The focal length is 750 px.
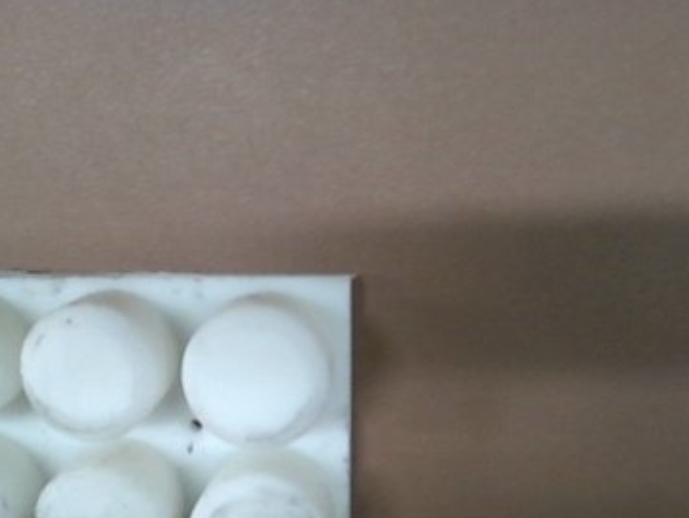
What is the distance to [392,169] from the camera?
0.487ft

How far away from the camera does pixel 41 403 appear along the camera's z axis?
0.129 meters

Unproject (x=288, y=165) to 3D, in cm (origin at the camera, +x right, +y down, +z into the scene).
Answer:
(-1.1, -1.8, 15.0)

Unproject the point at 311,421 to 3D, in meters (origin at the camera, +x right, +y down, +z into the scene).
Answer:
(-0.006, 0.029, 0.132)

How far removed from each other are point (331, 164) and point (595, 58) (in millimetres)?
51

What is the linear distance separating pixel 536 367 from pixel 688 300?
2.9 centimetres

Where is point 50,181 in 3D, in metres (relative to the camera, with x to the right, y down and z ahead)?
(-0.063, -0.017, 0.155)

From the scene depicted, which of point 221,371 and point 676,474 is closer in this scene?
point 221,371

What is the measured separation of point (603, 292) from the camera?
0.484 ft

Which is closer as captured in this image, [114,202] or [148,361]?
[148,361]

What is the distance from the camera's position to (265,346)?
128 mm

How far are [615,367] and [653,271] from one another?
19mm

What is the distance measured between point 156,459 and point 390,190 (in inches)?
2.79

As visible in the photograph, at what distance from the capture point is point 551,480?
15.2 cm

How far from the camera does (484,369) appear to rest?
5.95 inches

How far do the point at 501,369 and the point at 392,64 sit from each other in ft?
0.206

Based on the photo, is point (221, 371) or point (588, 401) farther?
point (588, 401)

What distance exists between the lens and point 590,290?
0.148 m

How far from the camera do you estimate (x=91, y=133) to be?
0.153 metres

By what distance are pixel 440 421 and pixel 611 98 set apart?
68mm

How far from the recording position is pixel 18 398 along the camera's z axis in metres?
0.145
